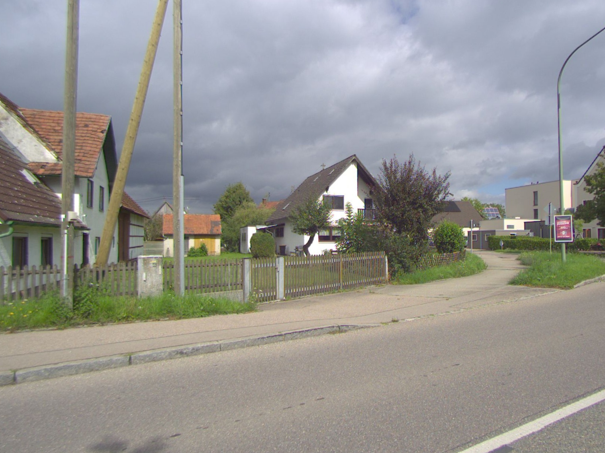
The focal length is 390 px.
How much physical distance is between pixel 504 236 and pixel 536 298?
150ft

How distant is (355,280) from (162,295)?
8.25m

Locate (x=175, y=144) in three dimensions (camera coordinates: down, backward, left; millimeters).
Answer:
(-1822, -9119, 2914)

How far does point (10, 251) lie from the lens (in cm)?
1166

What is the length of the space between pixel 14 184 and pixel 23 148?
15.6ft

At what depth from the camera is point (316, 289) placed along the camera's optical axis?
12.3 m

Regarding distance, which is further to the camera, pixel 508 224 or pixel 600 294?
pixel 508 224

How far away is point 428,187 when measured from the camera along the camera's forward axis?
1698cm

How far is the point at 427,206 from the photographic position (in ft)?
52.4

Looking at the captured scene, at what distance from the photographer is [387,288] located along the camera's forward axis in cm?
1204

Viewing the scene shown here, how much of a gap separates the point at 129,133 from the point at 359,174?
1225 inches

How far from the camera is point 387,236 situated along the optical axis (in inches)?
623

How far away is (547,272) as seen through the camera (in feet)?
38.7

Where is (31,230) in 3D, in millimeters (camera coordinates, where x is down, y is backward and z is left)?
(121, -12638, 8531)

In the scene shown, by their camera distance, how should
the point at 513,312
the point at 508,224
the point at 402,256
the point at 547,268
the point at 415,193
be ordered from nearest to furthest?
the point at 513,312 → the point at 547,268 → the point at 402,256 → the point at 415,193 → the point at 508,224

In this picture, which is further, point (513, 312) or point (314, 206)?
point (314, 206)

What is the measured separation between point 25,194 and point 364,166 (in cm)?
2808

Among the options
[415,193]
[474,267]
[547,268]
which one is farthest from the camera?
[474,267]

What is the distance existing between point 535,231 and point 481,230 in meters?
9.18

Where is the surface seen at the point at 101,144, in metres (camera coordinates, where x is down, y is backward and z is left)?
(-4.16, -21.07, 10.58)

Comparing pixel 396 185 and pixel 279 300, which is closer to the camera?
pixel 279 300

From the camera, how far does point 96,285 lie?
7.78 metres

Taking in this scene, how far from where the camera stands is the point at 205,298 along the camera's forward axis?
27.3ft
